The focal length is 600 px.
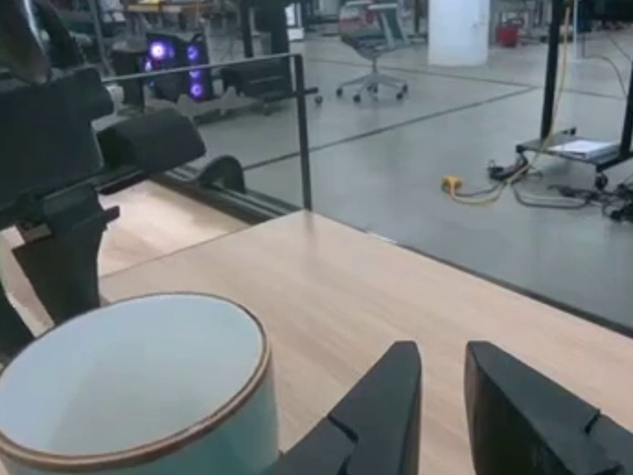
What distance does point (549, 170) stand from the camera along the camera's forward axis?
3133 mm

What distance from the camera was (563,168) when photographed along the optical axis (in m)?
3.146

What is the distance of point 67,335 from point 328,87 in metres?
4.823

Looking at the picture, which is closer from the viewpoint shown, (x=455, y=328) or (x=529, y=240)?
(x=455, y=328)

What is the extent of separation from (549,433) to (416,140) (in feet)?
12.538

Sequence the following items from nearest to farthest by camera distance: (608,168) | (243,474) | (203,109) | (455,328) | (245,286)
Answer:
(243,474), (455,328), (245,286), (608,168), (203,109)

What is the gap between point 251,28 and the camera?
4520 millimetres

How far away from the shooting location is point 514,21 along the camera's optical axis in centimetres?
500.1

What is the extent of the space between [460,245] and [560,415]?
2448mm

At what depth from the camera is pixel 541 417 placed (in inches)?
2.80

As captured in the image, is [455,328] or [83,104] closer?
[83,104]

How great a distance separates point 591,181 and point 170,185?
271.6 centimetres

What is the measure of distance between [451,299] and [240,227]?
0.310 metres

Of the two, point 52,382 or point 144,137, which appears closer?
point 52,382

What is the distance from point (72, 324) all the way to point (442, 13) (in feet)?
16.387

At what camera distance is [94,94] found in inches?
8.14

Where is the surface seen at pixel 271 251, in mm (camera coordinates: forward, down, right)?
(457, 11, -32)

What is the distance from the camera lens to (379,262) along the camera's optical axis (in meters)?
0.432

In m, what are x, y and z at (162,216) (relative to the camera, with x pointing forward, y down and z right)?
(0.676, -0.023, -0.165)

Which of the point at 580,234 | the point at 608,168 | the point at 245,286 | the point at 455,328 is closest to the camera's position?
the point at 455,328

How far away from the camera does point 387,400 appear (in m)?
0.078

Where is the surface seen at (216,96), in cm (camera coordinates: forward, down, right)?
(457.4, -103.9, -72.6)

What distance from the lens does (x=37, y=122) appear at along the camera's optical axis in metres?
0.195
